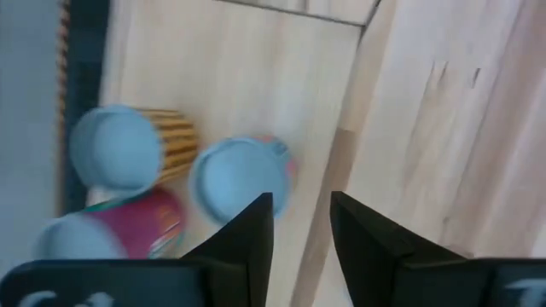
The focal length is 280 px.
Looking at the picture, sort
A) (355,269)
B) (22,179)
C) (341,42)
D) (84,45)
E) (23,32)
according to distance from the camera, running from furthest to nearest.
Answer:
(22,179)
(23,32)
(84,45)
(341,42)
(355,269)

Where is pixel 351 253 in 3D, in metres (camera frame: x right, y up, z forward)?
(0.023, -0.030, 0.084)

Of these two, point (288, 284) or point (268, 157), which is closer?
point (268, 157)

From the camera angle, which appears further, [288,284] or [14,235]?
[14,235]

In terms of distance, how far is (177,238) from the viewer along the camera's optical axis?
242mm

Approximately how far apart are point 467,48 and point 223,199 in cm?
24.1

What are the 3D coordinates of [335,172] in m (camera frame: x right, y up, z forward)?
(0.058, -0.016, 0.268)

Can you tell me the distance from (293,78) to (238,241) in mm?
174

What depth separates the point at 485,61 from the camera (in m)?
0.236

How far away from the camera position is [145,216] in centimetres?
20.4

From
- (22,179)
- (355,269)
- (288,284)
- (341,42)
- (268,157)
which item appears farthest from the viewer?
(22,179)

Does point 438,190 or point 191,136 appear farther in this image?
point 438,190

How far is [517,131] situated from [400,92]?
10.5cm

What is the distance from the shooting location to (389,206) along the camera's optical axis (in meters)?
0.264

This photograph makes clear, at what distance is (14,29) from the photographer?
126.6 cm

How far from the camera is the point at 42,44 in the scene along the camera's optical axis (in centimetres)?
125.6

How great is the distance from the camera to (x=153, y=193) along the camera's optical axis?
23.0 centimetres

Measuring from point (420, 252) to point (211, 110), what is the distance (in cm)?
20.0

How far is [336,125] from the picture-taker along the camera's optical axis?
21.8cm

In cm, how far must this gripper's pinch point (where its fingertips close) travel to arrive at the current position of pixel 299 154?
11.8

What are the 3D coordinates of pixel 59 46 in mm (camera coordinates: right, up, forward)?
(-983, 501, 1243)

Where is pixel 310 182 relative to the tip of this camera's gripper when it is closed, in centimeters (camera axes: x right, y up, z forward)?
(1.9, -0.3, 11.7)

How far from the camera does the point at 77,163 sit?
7.46 inches

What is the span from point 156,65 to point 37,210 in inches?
64.65

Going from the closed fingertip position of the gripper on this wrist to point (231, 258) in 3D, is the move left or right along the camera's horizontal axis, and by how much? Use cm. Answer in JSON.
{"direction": "left", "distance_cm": 1.9}

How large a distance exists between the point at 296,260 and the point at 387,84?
0.177 metres

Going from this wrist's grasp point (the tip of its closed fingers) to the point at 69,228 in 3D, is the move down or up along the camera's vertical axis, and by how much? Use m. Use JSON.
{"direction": "down", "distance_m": 0.025}
